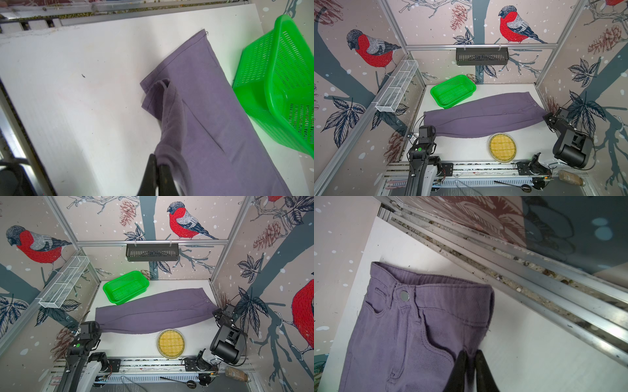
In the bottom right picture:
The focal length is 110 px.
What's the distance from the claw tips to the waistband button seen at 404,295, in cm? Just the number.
15

